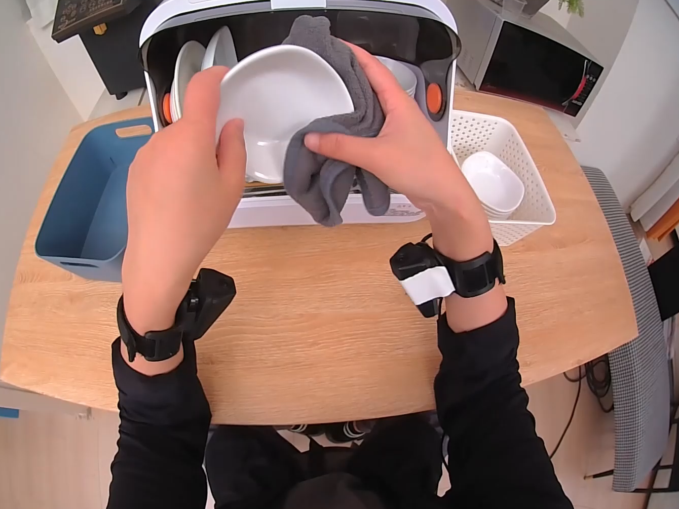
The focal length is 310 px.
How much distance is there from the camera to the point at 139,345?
0.170 metres

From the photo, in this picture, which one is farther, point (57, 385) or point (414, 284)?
point (57, 385)

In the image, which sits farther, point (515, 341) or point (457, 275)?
point (515, 341)

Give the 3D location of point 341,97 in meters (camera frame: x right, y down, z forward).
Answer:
(0.005, -0.109, 0.199)

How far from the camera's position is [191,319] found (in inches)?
8.64

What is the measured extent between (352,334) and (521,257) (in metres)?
0.292

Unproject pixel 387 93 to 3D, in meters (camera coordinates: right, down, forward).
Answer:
(0.038, -0.113, 0.198)

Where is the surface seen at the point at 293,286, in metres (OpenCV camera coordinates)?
(-0.057, 0.040, 0.384)

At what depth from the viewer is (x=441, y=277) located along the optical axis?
0.246 metres

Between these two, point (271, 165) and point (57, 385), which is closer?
point (271, 165)

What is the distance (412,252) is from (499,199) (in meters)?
0.251

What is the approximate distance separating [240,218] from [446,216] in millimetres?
280

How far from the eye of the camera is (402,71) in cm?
40.9

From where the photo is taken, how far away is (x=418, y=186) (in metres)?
0.205

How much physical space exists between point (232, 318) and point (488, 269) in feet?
0.942

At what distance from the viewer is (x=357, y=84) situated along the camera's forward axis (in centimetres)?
19.2

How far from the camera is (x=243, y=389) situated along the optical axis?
0.319 meters

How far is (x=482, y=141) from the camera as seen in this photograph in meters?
0.464

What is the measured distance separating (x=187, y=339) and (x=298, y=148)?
0.186 m

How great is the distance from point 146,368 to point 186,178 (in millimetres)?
156

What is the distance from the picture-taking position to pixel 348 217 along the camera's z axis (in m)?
0.432
